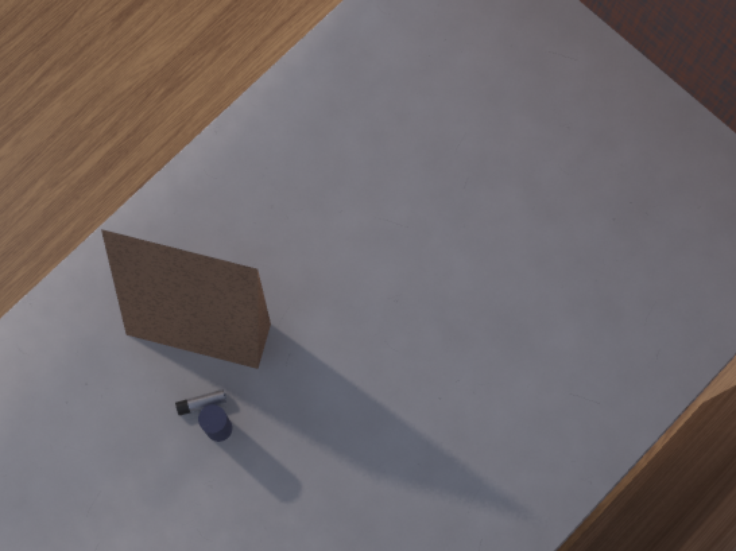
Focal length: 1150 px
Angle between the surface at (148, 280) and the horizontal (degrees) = 77
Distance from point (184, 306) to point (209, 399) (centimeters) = 11.4
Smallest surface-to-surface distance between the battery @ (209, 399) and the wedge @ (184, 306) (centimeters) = 3.1
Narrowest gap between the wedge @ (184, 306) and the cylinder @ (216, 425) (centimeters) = 5.5
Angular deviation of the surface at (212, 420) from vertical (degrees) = 90
